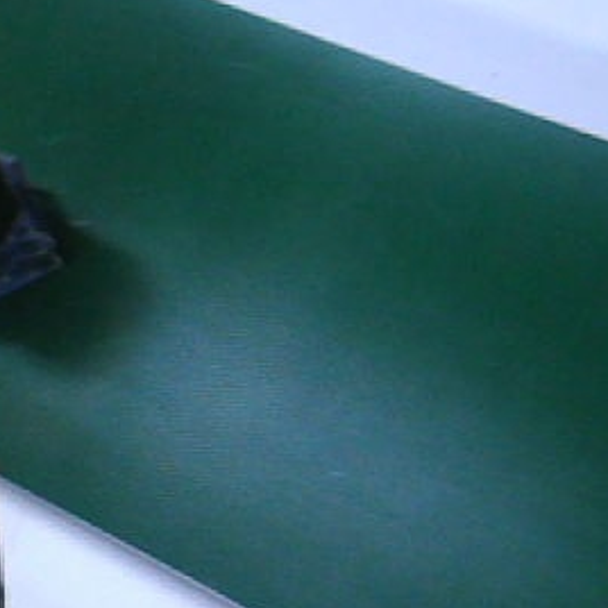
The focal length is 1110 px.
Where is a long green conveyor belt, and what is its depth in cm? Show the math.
Location: (380, 345)
Edge pixels: (210, 583), (393, 68)
Span in the image = sqrt((393 - 210)**2 + (583 - 68)**2) = 547 px
Real span ~ 14.3 cm
Distance = focal length * real span / span in the image = 1110 * 14.3 / 547 = 29.0 cm
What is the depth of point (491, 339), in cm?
27.5
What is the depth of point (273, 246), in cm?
29.3
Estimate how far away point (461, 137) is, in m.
0.299
